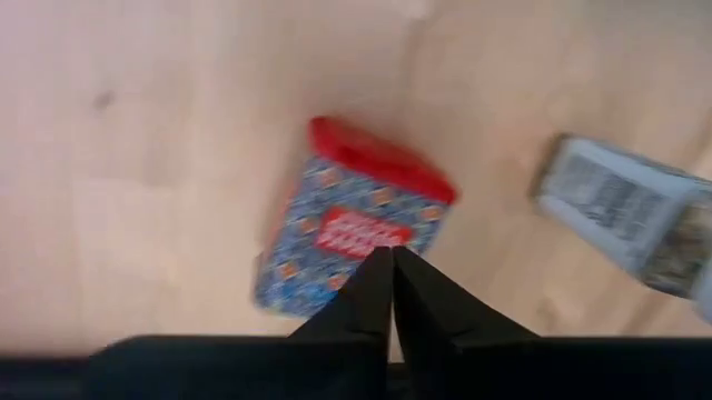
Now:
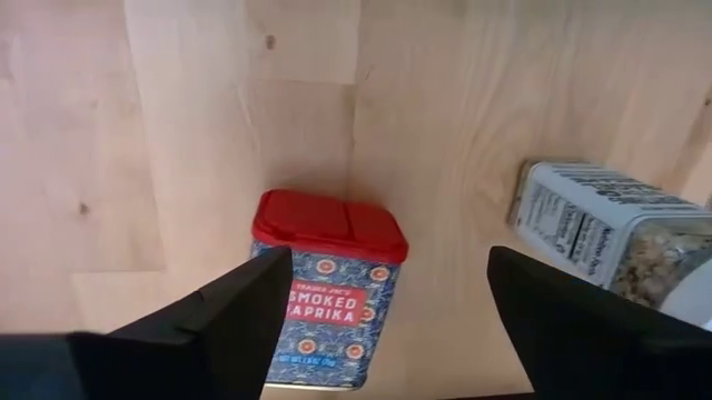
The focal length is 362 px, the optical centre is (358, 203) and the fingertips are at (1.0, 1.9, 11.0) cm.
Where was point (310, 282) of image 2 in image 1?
[360, 212]
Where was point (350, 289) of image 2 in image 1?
[398, 226]
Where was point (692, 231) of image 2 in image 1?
out of view
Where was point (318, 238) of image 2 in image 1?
[380, 165]
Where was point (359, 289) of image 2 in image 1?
[406, 227]
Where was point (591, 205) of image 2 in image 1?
[638, 174]
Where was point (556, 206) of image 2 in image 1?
[593, 176]
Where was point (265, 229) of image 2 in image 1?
[333, 144]
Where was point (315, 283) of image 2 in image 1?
[364, 214]
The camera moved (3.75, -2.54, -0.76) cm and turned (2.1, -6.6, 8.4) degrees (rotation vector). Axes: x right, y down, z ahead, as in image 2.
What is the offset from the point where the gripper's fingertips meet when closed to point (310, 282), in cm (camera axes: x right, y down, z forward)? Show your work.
Match in image 1: (360, 212)
Lens distortion: small
With the camera's turn undone = (360, 212) rotated by (-2.1, 6.6, -8.4) degrees = (404, 222)
Disparity in x = 404 - 310 = 94 px
Pixels from centre = 404 - 358 = 46 px
Depth = (focal length × move right - pixels from centre × move ahead) / disparity = (362 × 3.75 - 46 × (-0.76)) / 94 = (1357.5 - (-34.96)) / 94 = 1392.46 / 94 = 14.8 cm
Right of the camera = (x - centre x) × depth / focal length = (310 - 358) × 14.8 / 362 = -2.0 cm
Down from the camera = (y - centre y) × depth / focal length = (282 - 203) × 14.8 / 362 = 3.2 cm
Offset = (right, down, depth) - fingertips = (-2.0, 3.2, 14.8) - (1.0, 1.9, 11.0) = (-3.0, 1.3, 3.8) cm
Is that point where the fingertips would close? no
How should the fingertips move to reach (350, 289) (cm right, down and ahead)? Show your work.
Match in image 1: (398, 226)
Lens distortion: small
With the camera's turn undone = (398, 226) rotated by (-2.1, 6.6, -8.4) degrees = (445, 231)
Disparity in x = 445 - 350 = 95 px
Pixels from centre = 445 - 358 = 87 px
Depth = (focal length × move right - pixels from centre × move ahead) / disparity = (362 × 3.75 - 87 × (-0.76)) / 95 = (1357.5 - (-66.12)) / 95 = 1423.62 / 95 = 15.0 cm
Right of the camera = (x - centre x) × depth / focal length = (350 - 358) × 15.0 / 362 = -0.3 cm
Down from the camera = (y - centre y) × depth / focal length = (289 - 203) × 15.0 / 362 = 3.6 cm
Offset = (right, down, depth) - fingertips = (-0.3, 3.6, 15.0) - (1.0, 1.9, 11.0) = (-1.3, 1.7, 4.0) cm
Is that point where the fingertips would close? no
